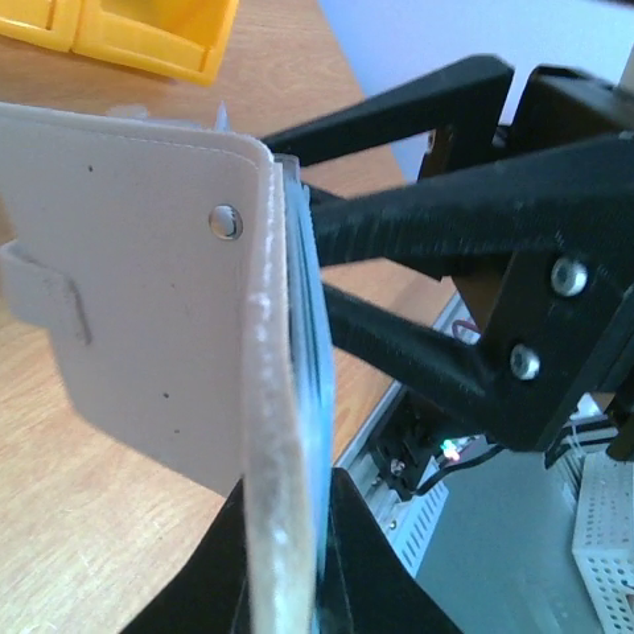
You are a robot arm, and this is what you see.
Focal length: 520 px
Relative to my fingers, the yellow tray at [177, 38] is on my left.
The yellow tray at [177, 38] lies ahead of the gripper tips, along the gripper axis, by 34 centimeters.
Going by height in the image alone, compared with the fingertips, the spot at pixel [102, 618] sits lower.
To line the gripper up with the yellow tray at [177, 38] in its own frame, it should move 9 centimeters left and 9 centimeters up.
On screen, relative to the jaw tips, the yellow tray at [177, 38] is higher.
